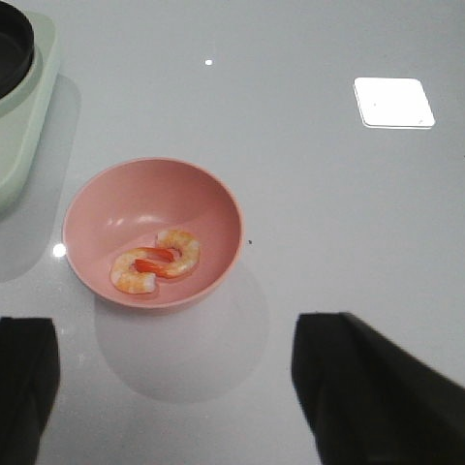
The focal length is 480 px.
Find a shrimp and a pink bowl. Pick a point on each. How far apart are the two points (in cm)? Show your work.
Shrimp: at (178, 239), depth ~ 40.4 cm
Pink bowl: at (139, 198), depth ~ 40.8 cm
Offset across the image ~ 4.9 cm
Depth offset = 40.8 - 40.4 = 0.4 cm
Distance = sqrt(offset across the image**2 + depth offset**2) = sqrt(4.9**2 + 0.4**2) = 4.9 cm
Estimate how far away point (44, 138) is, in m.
0.492
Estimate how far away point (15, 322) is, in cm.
10.5
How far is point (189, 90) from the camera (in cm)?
53.4
